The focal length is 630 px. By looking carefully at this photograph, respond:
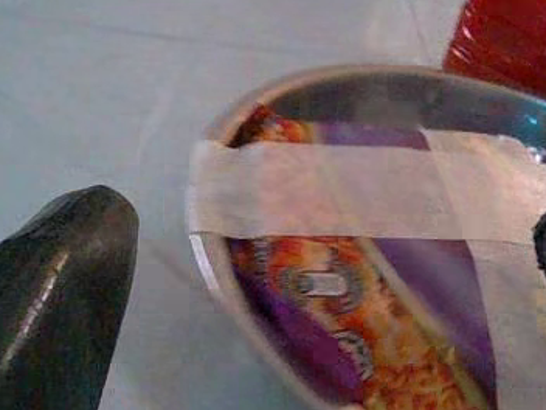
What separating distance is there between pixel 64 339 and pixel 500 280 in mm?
110

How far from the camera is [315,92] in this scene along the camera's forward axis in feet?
0.685

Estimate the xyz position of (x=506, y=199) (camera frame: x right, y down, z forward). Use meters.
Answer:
(0.065, -0.001, 0.174)

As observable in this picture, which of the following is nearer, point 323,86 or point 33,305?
point 33,305

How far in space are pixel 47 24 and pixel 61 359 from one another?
0.258 meters

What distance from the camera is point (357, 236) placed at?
0.155 metres

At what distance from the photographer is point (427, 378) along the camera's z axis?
12.9cm

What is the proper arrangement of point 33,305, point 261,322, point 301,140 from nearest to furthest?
point 33,305
point 261,322
point 301,140

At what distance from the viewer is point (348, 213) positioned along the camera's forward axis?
16.1 cm

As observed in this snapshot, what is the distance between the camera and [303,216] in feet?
0.516

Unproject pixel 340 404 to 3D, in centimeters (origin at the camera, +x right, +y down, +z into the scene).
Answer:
(1.3, 3.7, 12.0)

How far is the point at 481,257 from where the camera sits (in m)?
0.155

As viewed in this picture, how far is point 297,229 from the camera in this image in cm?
15.3

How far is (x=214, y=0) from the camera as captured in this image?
351 mm

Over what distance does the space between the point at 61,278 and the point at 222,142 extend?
10.5 cm

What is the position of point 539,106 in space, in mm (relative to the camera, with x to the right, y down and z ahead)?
(99, -37, 231)

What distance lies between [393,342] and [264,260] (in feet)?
0.110

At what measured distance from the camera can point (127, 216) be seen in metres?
0.096

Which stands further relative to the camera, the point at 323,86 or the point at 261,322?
the point at 323,86

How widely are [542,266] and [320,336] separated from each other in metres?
0.048

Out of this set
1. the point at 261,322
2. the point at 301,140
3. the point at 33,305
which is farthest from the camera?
the point at 301,140

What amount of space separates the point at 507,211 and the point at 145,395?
10.4 cm

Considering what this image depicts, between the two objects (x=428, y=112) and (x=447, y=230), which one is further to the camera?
(x=428, y=112)
